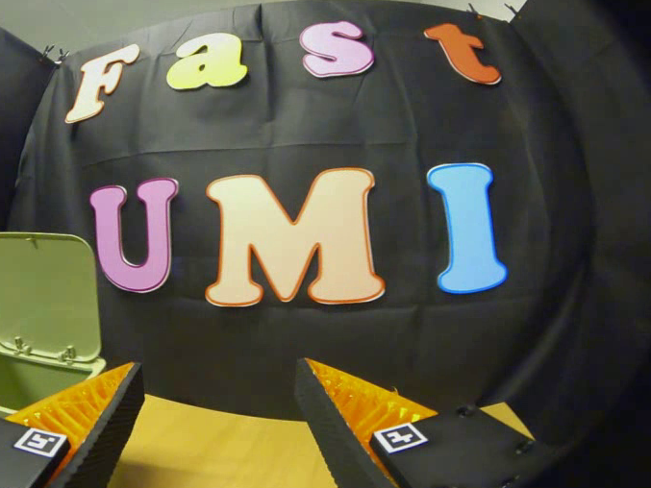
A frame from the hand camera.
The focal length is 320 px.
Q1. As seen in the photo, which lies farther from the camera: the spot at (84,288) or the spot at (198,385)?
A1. The spot at (198,385).

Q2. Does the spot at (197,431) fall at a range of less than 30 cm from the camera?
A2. Nope.

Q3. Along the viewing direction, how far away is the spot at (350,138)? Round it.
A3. 65 cm.

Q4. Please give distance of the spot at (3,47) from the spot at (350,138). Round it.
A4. 120 cm.

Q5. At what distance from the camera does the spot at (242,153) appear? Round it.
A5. 64 cm.

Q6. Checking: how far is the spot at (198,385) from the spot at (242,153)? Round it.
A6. 62 cm.

